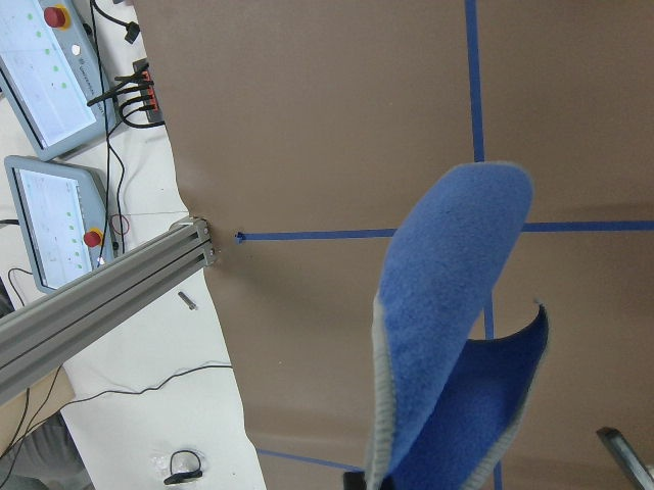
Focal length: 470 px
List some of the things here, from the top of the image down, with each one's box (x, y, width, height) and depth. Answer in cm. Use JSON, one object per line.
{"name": "black cable", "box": [90, 0, 50, 44], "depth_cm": 64.1}
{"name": "black power strip", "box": [133, 58, 31, 66], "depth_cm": 72.8}
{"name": "black cable", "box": [114, 63, 35, 22], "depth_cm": 68.3}
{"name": "metal bar", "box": [0, 219, 215, 184], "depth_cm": 44.1}

